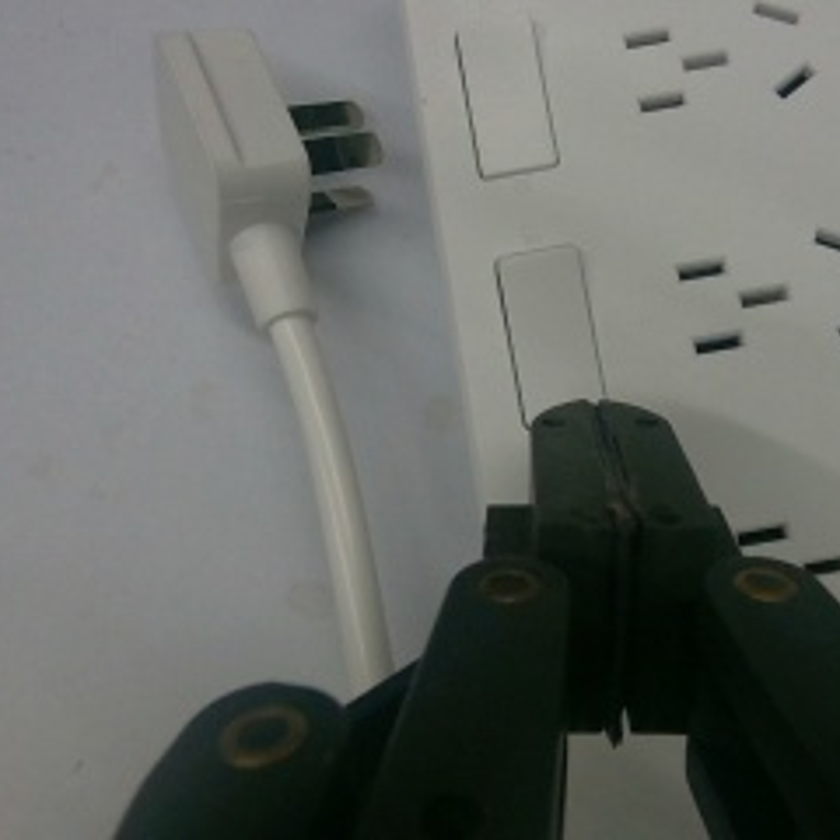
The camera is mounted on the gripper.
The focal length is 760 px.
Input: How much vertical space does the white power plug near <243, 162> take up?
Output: I'd say 3.8 cm.
